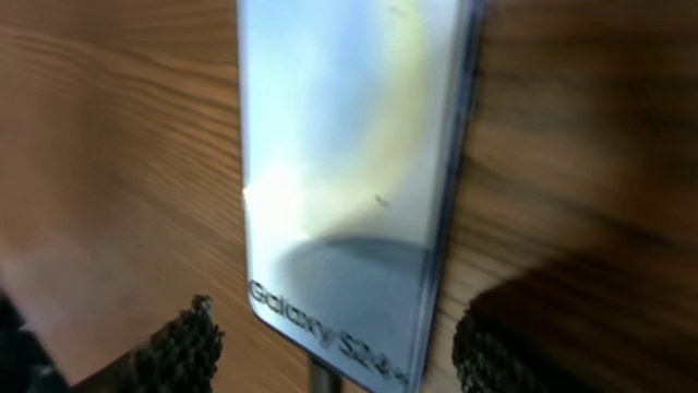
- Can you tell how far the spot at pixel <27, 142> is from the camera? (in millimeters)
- ~310 millimeters.
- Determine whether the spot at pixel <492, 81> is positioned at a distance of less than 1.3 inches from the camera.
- No.
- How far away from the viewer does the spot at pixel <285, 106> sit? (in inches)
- ~4 inches.
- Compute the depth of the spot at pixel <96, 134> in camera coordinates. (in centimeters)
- ~22 centimeters.
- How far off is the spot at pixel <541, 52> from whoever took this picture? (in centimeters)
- ~7 centimeters.
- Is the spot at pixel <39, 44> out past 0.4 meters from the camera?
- No.
